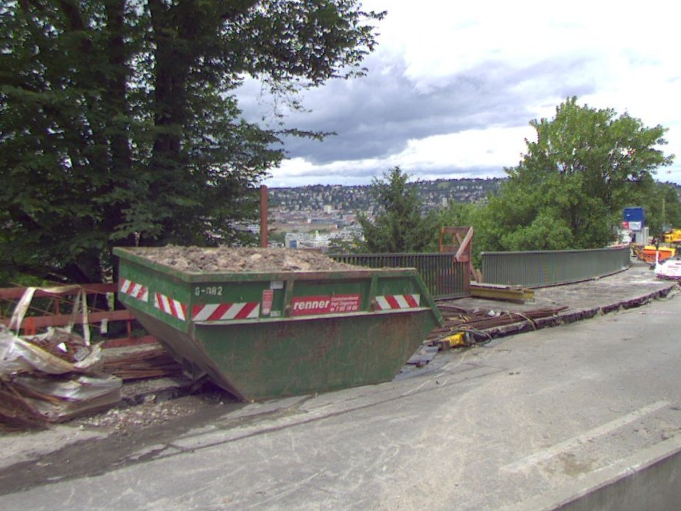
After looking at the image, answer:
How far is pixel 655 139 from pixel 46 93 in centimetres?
3704

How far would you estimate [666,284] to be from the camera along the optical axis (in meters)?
23.6

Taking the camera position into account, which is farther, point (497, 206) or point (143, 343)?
point (497, 206)

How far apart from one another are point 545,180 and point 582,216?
4.14 metres

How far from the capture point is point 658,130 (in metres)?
39.1

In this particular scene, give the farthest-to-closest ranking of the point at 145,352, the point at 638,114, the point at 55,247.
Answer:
1. the point at 638,114
2. the point at 55,247
3. the point at 145,352

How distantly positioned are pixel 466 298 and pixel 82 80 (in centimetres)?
966

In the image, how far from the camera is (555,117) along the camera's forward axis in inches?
1611

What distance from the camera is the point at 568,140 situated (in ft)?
131

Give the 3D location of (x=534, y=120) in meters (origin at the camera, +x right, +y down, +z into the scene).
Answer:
(11.37, -7.64, 42.39)

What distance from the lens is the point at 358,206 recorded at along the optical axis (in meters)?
44.2

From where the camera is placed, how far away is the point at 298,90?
17666mm

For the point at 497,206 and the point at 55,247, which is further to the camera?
the point at 497,206

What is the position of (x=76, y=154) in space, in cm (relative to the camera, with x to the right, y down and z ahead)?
(-396, -147, 1057)

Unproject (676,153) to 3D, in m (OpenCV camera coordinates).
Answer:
(17.99, -5.28, 39.15)

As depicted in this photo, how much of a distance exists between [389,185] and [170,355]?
1395 inches

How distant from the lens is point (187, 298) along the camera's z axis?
643cm

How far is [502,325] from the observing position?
1259 cm

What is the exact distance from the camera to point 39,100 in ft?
33.8

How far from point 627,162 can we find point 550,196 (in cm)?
427

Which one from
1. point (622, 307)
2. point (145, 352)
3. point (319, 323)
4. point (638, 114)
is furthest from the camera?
point (638, 114)

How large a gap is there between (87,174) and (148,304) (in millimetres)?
4018

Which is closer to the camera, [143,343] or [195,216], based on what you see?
[143,343]
